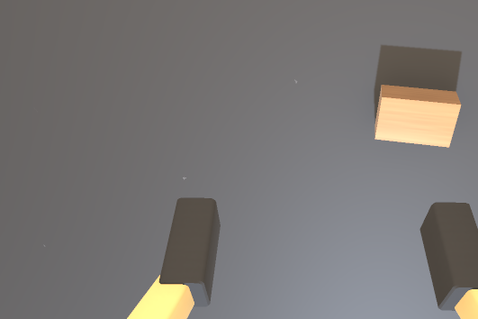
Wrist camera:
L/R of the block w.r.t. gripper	Right.
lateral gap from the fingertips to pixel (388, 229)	0.08 m right.
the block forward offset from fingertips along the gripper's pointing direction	0.14 m.
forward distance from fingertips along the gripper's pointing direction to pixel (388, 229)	0.13 m.
